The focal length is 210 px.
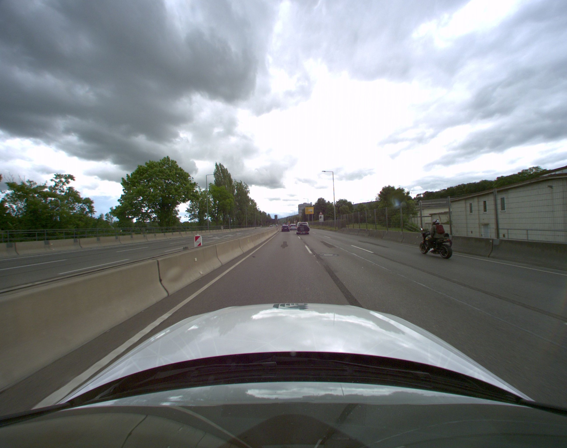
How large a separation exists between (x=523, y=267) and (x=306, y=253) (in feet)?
26.0

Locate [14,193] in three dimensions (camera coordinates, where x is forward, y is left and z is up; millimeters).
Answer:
(18730, 24136, 2516)

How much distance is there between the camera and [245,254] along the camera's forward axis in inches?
430

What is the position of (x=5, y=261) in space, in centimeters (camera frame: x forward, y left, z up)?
(1025, 1361, -187)

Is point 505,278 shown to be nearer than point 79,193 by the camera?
Yes

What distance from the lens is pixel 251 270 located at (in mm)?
7195

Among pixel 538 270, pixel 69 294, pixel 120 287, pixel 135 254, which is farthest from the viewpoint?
pixel 135 254

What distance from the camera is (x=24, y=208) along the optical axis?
1756 cm

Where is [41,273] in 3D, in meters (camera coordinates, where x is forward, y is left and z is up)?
(7.38, 8.55, -1.75)

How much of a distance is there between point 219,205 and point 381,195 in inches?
1596

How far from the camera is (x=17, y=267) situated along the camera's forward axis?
8.69 m

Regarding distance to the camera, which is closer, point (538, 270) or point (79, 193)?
point (538, 270)

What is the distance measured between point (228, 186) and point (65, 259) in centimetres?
5417

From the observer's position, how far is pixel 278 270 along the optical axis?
279 inches

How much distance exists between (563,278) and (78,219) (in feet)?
96.4

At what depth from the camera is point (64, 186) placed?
19110mm

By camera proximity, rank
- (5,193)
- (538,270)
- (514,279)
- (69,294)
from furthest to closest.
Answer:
(5,193), (538,270), (514,279), (69,294)

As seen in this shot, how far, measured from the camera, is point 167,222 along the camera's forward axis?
3746 centimetres

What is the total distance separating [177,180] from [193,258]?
30173 millimetres

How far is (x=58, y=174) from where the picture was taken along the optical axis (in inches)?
731

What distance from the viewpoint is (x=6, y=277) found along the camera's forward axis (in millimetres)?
6959

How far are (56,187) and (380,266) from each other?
26.8 meters
